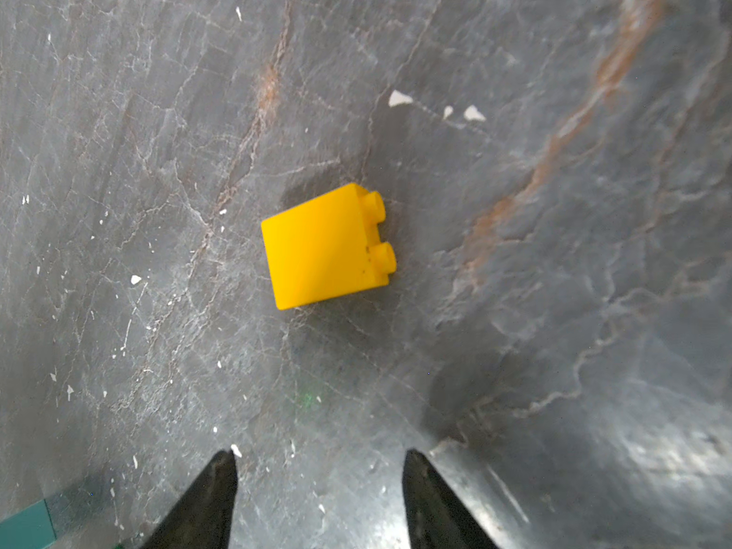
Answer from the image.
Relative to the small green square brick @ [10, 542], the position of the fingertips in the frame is higher.
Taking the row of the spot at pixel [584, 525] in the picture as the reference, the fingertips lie above it.
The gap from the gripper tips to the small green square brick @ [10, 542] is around 28.9cm.
